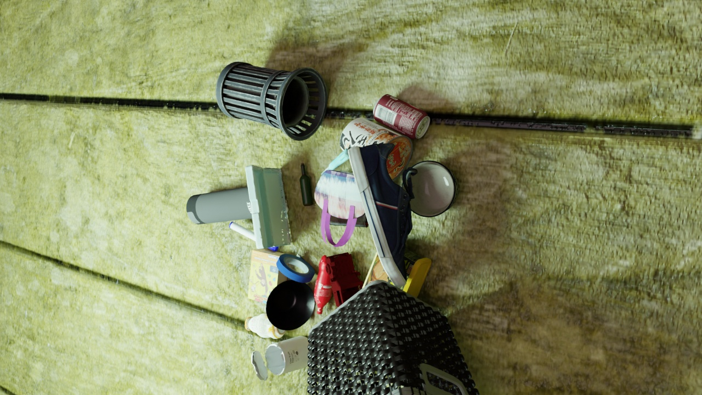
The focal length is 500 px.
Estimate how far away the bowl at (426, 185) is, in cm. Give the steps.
Edges: (429, 160), (429, 217)
Actual span ≈ 11.8 cm
Apparent span = 217 - 160 = 57 px
Distance = focal length × actual span / apparent span = 500 × 11.8 / 57 = 103.5 cm
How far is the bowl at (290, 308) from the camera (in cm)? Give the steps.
Edges: (290, 280), (290, 330)
Actual span ≈ 12.3 cm
Apparent span = 330 - 280 = 50 px
Distance = focal length × actual span / apparent span = 500 × 12.3 / 50 = 123.0 cm
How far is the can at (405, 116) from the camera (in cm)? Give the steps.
Edges: (375, 104), (427, 130)
Actual span ≈ 12.4 cm
Apparent span = √((427 - 375)² + (130 - 104)²) = 58 px
Distance = focal length × actual span / apparent span = 500 × 12.4 / 58 = 106.9 cm
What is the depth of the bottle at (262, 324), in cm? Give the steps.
Edges: (247, 317), (283, 335)
Actual span ≈ 10.1 cm
Apparent span = √((283 - 247)² + (335 - 317)²) = 40 px
Distance = focal length × actual span / apparent span = 500 × 10.1 / 40 = 126.2 cm
